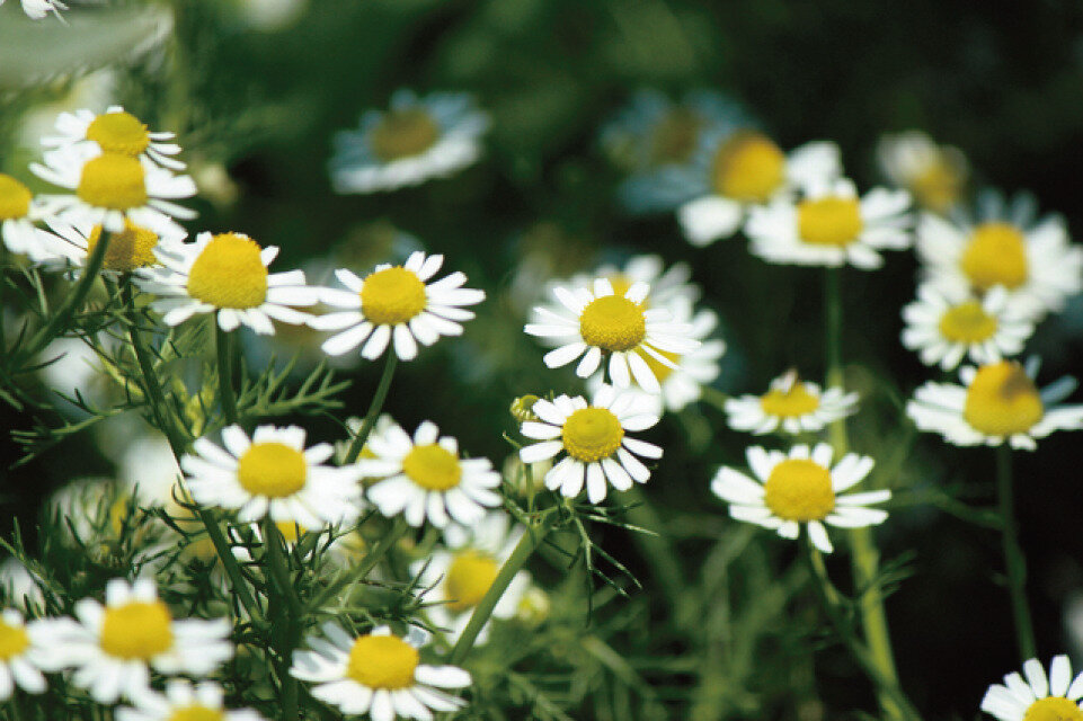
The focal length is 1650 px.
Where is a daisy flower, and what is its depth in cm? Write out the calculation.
Location: (131, 641)
Opposite edges: (43, 643), (228, 641)
Apparent size = sqrt((228 - 43)**2 + (643 - 641)**2) = 185 px
Actual size ~ 1.8 cm
Distance = focal length * actual size / apparent size = 1650 * 1.8 / 185 = 16.1 cm
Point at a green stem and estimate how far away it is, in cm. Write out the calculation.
Location: (1014, 553)
Opposite edges: (1001, 445), (1026, 659)
Apparent size = sqrt((1026 - 1001)**2 + (659 - 445)**2) = 215 px
Actual size ~ 3.0 cm
Distance = focal length * actual size / apparent size = 1650 * 3.0 / 215 = 23.0 cm
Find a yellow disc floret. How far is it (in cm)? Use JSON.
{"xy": [229, 273], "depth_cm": 19.0}
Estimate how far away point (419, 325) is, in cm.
19.7
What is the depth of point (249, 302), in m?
0.193
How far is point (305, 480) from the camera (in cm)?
18.1
